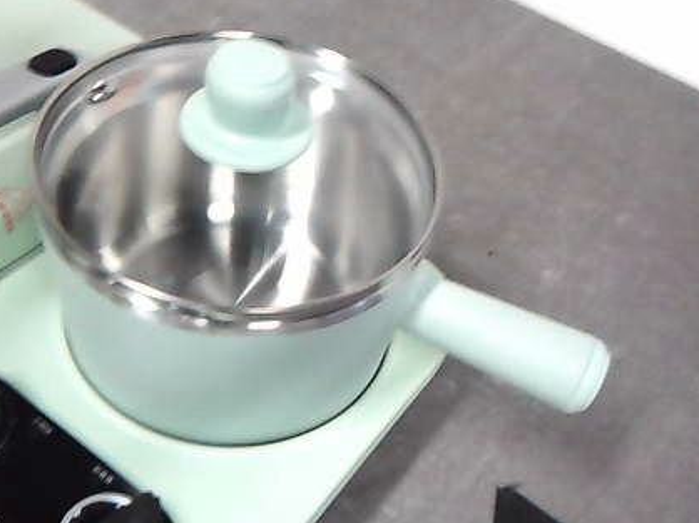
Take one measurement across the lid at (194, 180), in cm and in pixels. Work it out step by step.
Real size ~ 15.2 cm
Edges: (37, 180), (433, 180)
Apparent size = 433 - 37 = 396 px
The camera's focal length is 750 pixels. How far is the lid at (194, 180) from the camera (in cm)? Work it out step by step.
Distance = focal length * real size / apparent size = 750 * 15.2 / 396 = 28.8 cm
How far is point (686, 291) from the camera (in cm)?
49.1
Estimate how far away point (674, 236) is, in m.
0.52
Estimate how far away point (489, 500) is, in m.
0.38
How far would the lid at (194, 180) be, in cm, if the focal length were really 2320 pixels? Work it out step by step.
Distance = focal length * real size / apparent size = 2320 * 15.2 / 396 = 89.1 cm
